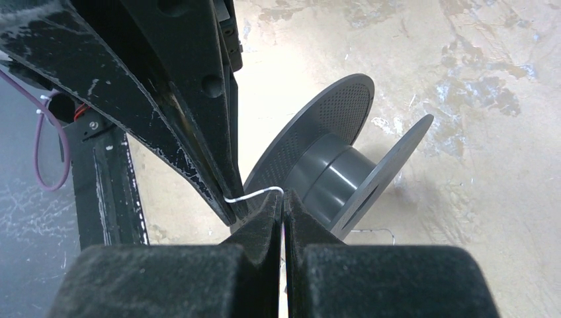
(1) Can you tell how far point [338, 162] is from the camera? Round it.
Solution: It's about 0.24m away.
(2) Can you tell me whether point [442, 181] or point [228, 14] is closer to the camera?
Solution: point [228, 14]
(3) Which is at less depth: point [521, 127] or point [100, 104]?
Solution: Should be point [100, 104].
(4) which one closer to camera, point [113, 143] or point [66, 22]?
Solution: Point [66, 22] is the nearer one.
(5) Measure how far point [66, 22] and point [228, 14] are from each other. Round it.
Solution: Around 0.06m, point to point.
